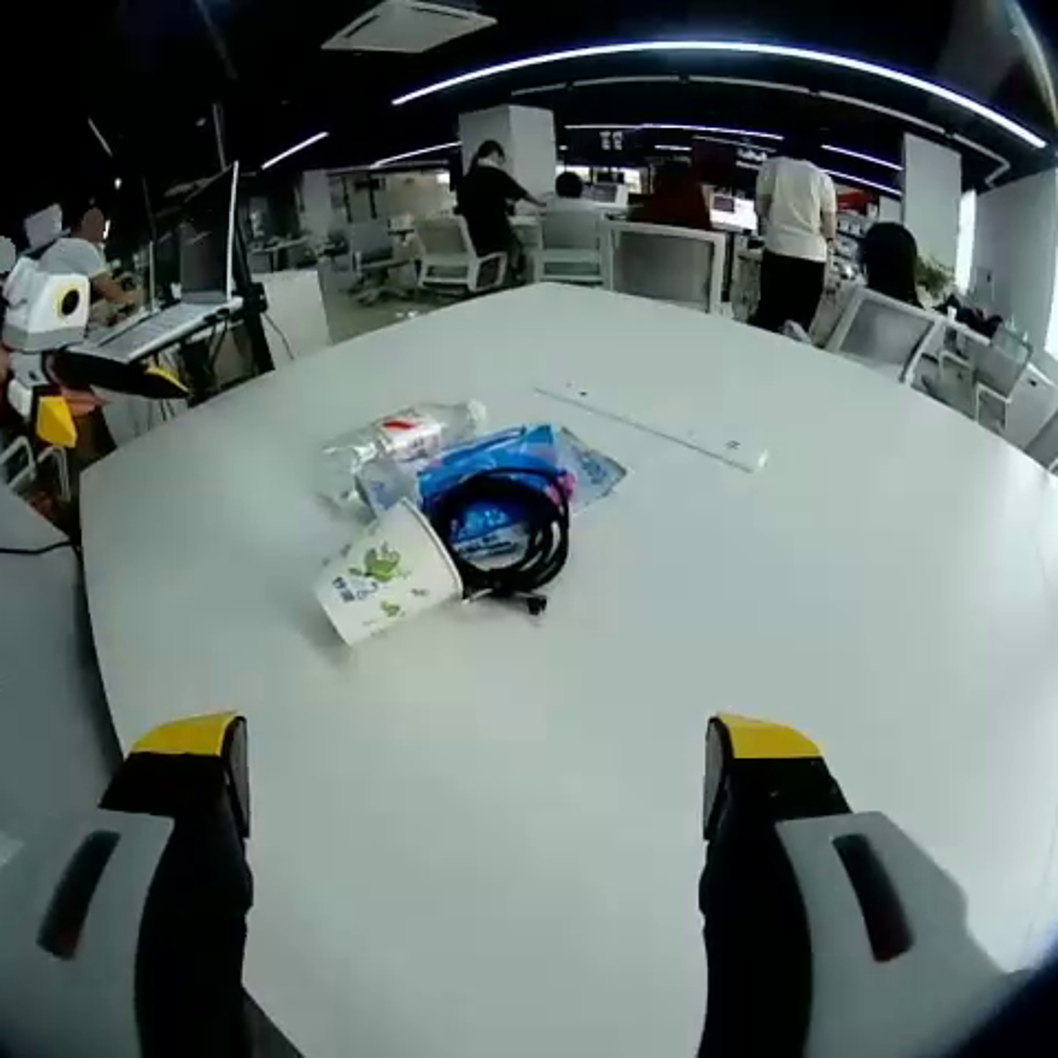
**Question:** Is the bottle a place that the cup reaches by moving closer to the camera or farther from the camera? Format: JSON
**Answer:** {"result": "farther"}

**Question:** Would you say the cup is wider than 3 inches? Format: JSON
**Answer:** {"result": false}

